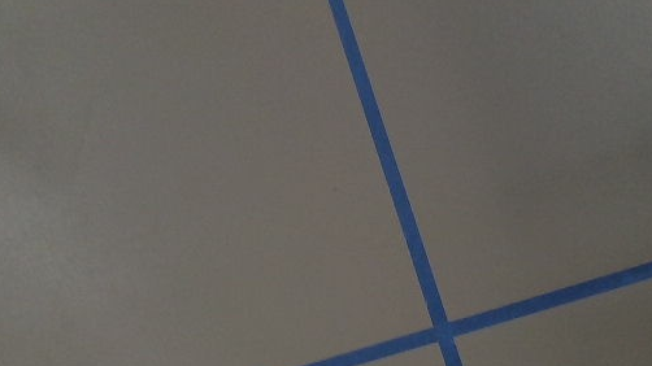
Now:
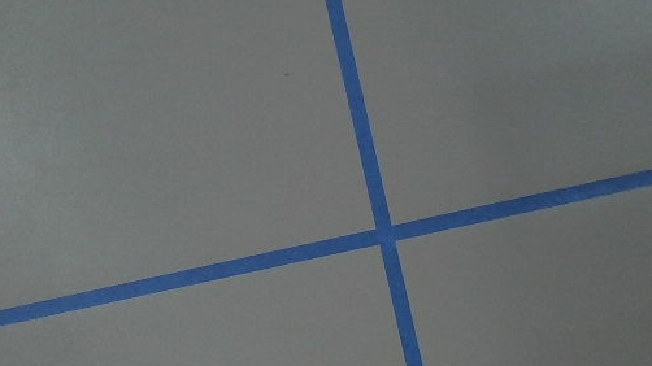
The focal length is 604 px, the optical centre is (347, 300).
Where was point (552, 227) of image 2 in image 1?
[609, 311]
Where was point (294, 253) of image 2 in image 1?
[355, 357]
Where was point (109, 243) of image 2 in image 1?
[179, 361]
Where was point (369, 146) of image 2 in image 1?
[419, 247]
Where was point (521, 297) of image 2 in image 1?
out of view
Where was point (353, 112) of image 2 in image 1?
[401, 217]
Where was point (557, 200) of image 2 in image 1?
[611, 284]
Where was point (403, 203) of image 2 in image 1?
[458, 300]
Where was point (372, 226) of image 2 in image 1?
[429, 325]
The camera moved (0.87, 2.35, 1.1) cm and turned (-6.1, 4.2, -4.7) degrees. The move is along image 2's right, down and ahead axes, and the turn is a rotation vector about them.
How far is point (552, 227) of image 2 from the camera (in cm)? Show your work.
Match in image 1: (609, 311)
Lens distortion: small
With the camera's turn undone = (609, 311) rotated by (6.1, -4.2, 4.7) degrees = (559, 266)
Parallax in y = 266 - 227 = 39 px
Pixels from centre = 266 - 300 = -34 px
Depth = (focal length * move down - pixels from centre * move ahead) / parallax = (604 * 2.35 - (-34) * 1.1) / 39 = (1419.4 - (-37.4)) / 39 = 1456.8 / 39 = 37.4 cm
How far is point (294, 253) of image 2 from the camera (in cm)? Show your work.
Match in image 1: (355, 357)
Lens distortion: small
With the camera's turn undone = (355, 357) rotated by (6.1, -4.2, 4.7) degrees = (309, 291)
Parallax in y = 291 - 253 = 38 px
Pixels from centre = 291 - 300 = -9 px
Depth = (focal length * move down - pixels from centre * move ahead) / parallax = (604 * 2.35 - (-9) * 1.1) / 38 = (1419.4 - (-9.9)) / 38 = 1429.3 / 38 = 37.6 cm
